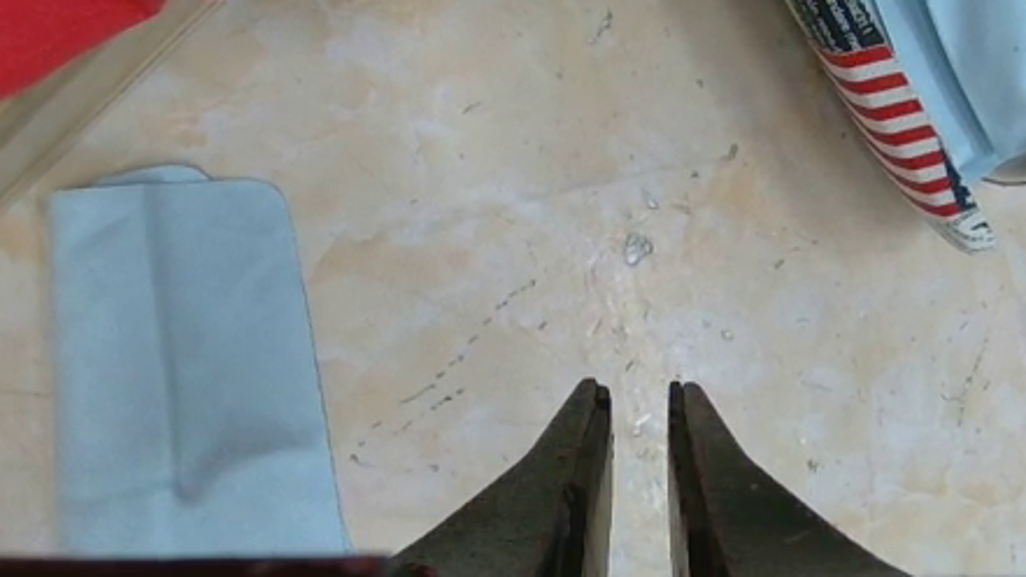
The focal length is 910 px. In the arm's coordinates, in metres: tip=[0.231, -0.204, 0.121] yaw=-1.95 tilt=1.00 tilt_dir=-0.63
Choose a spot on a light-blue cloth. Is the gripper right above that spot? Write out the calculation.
Light-blue cloth: pixel (191, 433)
Where the gripper would land: (501, 389)
Gap right in the picture: about -0.077 m
Gap up in the picture: about -0.010 m
Picture right, in the arm's axes = (cos(yaw), sin(yaw)) = (cos(-1.95), sin(-1.95)) = (-0.370, -0.929)
Picture up, in the arm's axes = (-sin(yaw), cos(yaw)) = (0.929, -0.370)
Move = gap right * picture right + gap up * picture up = -0.077 * (-0.370, -0.929) + (-0.010) * (0.929, -0.370) = (0.019, 0.075) m
Goal = tip + move = (0.231, -0.204) + (0.019, 0.075) = (0.250, -0.129) m
Distance to move = sqrt(0.019^2 + 0.075^2) = 0.077 m
Lined up (within 0.02 m)? 0.077 >= 0.02, so no
